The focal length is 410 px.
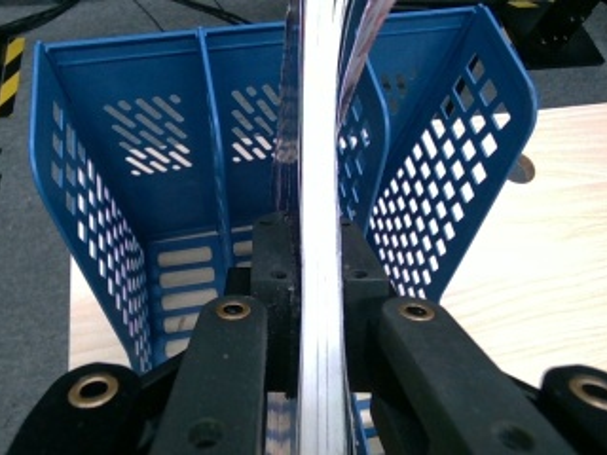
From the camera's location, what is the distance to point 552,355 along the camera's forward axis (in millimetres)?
457

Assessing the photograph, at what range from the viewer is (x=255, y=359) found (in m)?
0.061

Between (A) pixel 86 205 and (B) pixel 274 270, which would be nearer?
(B) pixel 274 270

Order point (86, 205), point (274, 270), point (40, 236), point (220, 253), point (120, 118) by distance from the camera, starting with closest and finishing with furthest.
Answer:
point (274, 270)
point (86, 205)
point (120, 118)
point (220, 253)
point (40, 236)

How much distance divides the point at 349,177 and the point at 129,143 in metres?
0.160

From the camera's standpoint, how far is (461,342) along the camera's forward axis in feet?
0.223

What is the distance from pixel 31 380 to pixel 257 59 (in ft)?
3.305

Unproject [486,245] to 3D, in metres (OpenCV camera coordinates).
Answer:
(0.212, 0.021, 0.501)

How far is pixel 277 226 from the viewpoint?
111 millimetres

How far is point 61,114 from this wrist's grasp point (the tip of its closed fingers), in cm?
18.2

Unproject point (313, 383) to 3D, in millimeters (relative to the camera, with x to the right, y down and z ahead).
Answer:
(2, 26, 69)

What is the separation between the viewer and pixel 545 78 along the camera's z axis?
1453 mm

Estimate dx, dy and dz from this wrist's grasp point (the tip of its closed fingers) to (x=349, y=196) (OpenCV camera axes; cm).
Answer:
(3.0, -2.8, 16.1)

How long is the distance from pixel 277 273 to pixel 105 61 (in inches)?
7.89

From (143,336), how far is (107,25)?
4.586 feet

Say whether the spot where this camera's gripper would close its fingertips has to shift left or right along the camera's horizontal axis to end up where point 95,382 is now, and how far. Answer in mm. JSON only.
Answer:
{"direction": "left", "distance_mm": 31}

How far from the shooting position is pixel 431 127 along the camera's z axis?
1.058ft

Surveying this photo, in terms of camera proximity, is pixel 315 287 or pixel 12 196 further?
pixel 12 196

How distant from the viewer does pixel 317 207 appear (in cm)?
8.0

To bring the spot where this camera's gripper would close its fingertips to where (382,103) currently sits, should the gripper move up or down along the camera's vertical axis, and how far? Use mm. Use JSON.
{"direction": "up", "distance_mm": 69}

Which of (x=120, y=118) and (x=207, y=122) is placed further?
(x=207, y=122)

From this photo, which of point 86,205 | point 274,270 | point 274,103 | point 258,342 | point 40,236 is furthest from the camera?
point 40,236

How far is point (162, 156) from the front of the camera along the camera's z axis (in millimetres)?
313

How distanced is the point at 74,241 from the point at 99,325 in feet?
0.757

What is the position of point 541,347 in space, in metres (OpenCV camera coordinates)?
(0.251, 0.128, 0.458)

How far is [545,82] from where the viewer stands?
1.444m

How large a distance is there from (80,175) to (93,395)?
0.218 m
